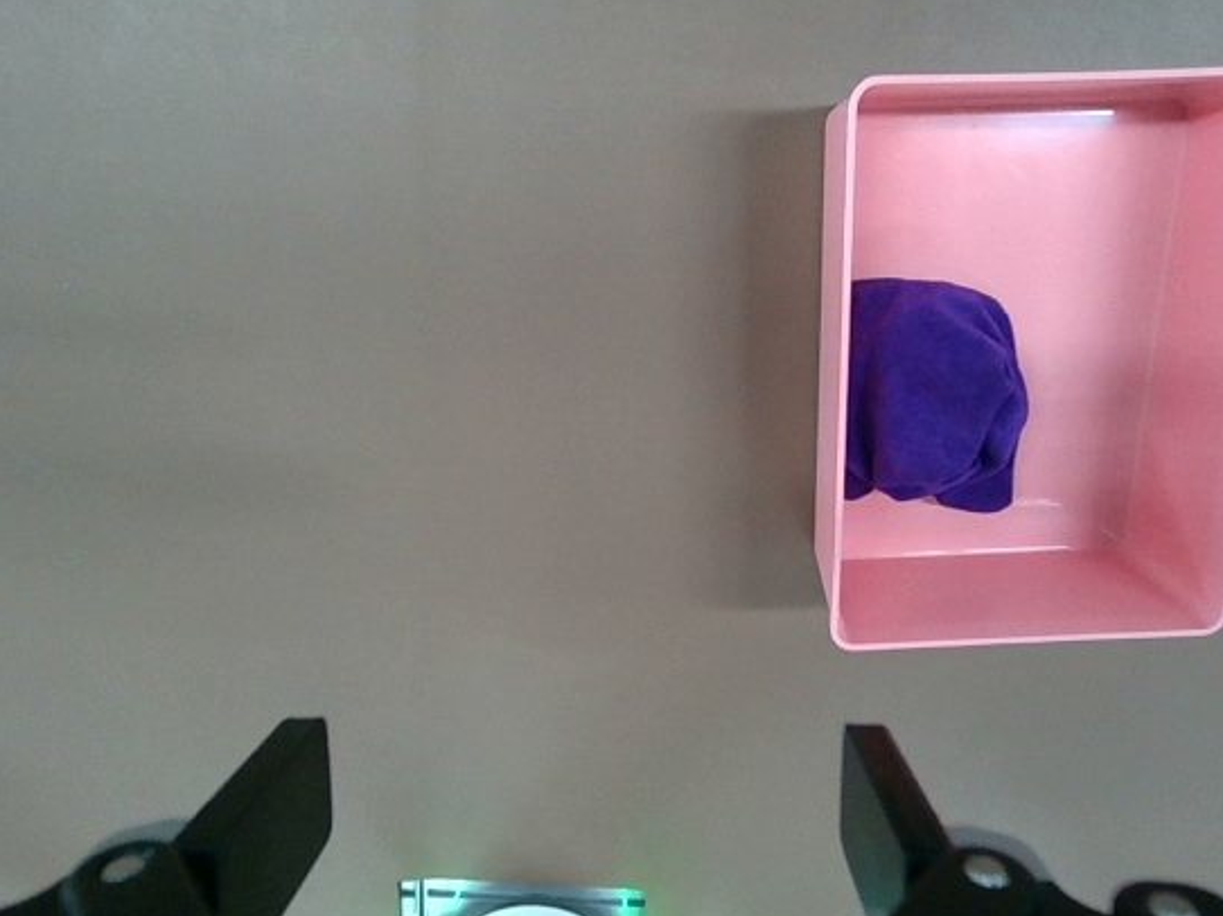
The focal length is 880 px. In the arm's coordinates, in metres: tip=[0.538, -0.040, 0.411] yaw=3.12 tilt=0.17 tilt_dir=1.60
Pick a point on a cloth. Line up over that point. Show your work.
Cloth: at (935, 382)
Where the gripper would land: (623, 338)
Error right in the image ≈ 0.187 m
Error up in the image ≈ -0.020 m
Image right, in the arm's axes = (cos(yaw), sin(yaw)) = (cos(3.12), sin(3.12)) = (-1.000, 0.022)
Image up, in the arm's axes = (-sin(yaw), cos(yaw)) = (-0.022, -1.000)
Move = error right * image right + error up * image up = 0.187 * (-1.000, 0.022) + (-0.020) * (-0.022, -1.000) = (-0.187, 0.024) m
Goal = tip + move = (0.538, -0.040) + (-0.187, 0.024) = (0.351, -0.016) m
Distance to move = sqrt((-0.187)^2 + 0.024^2) = 0.189 m
Lined up before moving (within 0.02 m)? 0.189 >= 0.02, so no
